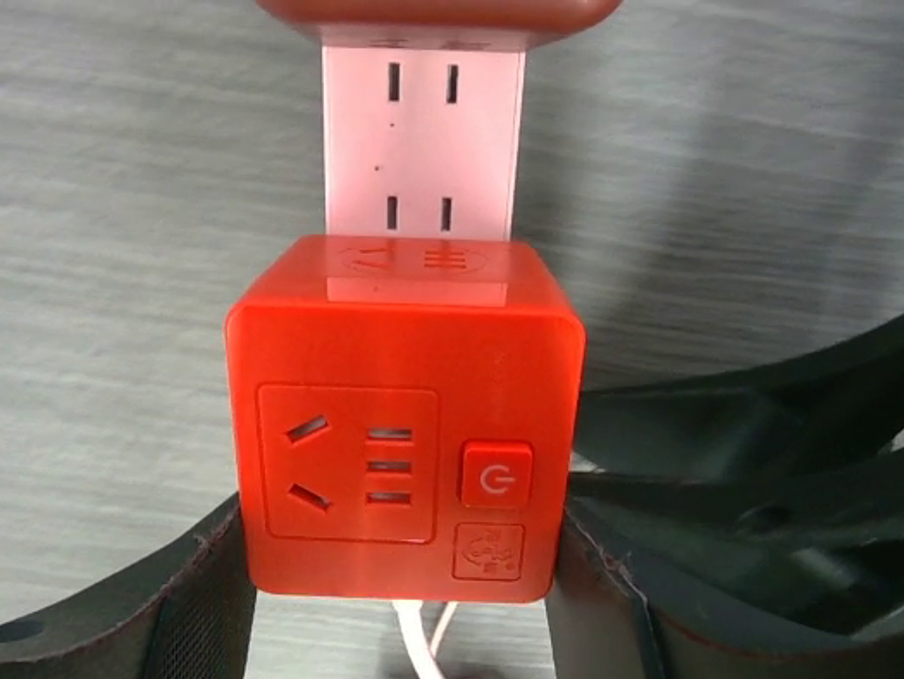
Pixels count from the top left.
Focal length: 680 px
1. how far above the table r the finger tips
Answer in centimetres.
7.4
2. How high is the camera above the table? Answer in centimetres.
20.2
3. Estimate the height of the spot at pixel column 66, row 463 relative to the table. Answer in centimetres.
0.0
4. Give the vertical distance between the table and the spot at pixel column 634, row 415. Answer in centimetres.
2.3
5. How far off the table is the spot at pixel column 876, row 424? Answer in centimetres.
5.3
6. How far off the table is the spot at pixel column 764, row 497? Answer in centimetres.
8.7
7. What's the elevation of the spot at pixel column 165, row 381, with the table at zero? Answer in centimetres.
0.0
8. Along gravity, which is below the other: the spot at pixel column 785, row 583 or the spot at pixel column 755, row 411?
spot at pixel column 755, row 411
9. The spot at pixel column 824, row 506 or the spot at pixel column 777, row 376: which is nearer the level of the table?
spot at pixel column 777, row 376
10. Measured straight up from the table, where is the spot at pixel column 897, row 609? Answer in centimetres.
11.0
